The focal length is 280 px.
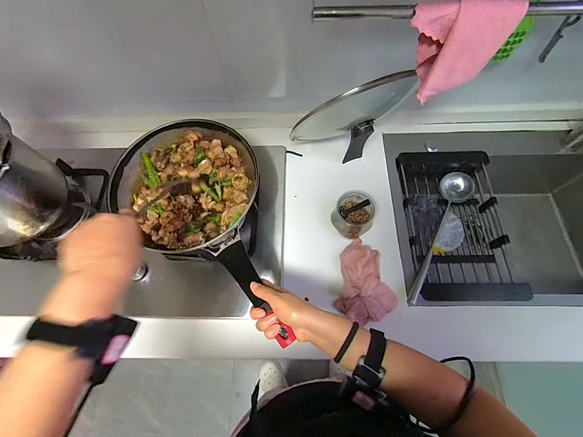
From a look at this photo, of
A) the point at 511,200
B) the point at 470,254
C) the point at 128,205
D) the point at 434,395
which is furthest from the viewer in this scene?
the point at 511,200

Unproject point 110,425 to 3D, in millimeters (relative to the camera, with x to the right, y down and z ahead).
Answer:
(-807, 923, 1244)

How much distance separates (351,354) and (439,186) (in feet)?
1.982

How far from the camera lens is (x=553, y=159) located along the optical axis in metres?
0.894

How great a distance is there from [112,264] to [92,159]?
815 millimetres

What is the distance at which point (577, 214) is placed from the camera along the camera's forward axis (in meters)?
0.876

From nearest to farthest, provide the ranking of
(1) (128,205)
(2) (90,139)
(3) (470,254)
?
1. (1) (128,205)
2. (3) (470,254)
3. (2) (90,139)

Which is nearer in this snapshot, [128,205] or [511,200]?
[128,205]

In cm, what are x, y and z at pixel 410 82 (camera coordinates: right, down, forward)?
(25.4, -29.0, 59.3)

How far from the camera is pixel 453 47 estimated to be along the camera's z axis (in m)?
0.376

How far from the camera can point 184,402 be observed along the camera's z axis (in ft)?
4.048

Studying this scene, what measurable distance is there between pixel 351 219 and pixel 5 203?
71.1 centimetres

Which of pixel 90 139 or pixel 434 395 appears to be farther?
pixel 90 139

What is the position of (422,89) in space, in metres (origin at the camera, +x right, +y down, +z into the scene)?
(0.199, -0.196, 0.424)

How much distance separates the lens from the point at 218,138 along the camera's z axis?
0.650 m

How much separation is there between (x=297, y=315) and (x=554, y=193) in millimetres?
1038

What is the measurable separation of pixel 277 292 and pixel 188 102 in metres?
0.749

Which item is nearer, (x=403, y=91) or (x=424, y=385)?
(x=424, y=385)

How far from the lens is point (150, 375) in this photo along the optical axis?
1301 millimetres

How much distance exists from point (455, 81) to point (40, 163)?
817 mm

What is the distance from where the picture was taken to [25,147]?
581 mm

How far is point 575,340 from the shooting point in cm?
60.4

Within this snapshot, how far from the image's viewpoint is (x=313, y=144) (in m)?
0.752
